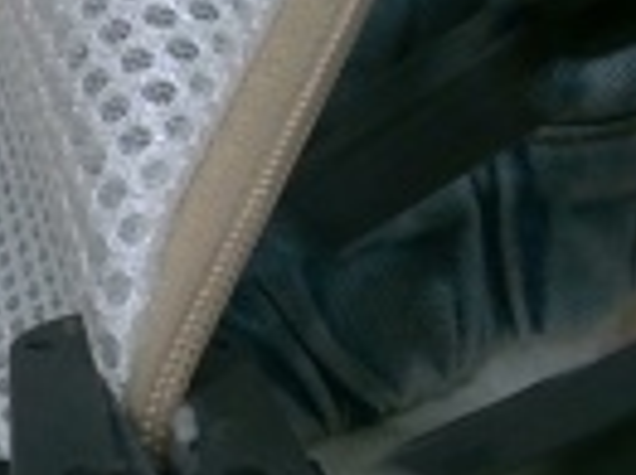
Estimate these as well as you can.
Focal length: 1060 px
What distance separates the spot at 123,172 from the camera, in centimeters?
10.2 cm
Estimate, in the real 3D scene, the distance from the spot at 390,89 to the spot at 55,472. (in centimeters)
10.7 cm
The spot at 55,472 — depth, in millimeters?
76 mm
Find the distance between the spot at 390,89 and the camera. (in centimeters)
17.1 cm
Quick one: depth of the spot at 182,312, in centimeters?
9.8 cm
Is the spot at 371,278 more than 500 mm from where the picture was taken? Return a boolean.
false
